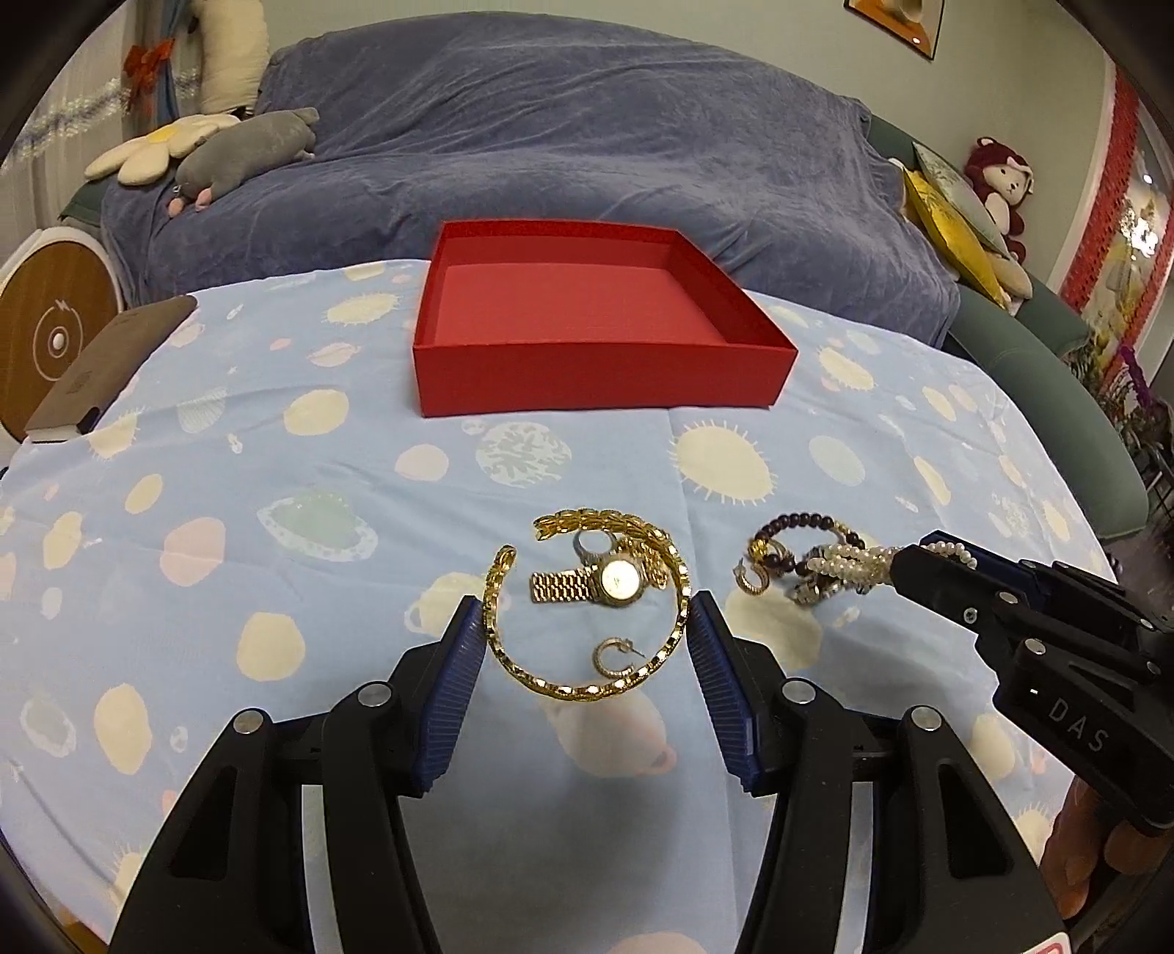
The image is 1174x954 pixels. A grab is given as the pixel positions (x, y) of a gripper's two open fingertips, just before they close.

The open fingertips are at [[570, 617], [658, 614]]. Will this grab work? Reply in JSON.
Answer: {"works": false, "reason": "slips"}

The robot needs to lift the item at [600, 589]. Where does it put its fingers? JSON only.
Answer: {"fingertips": [[609, 545], [618, 628]]}

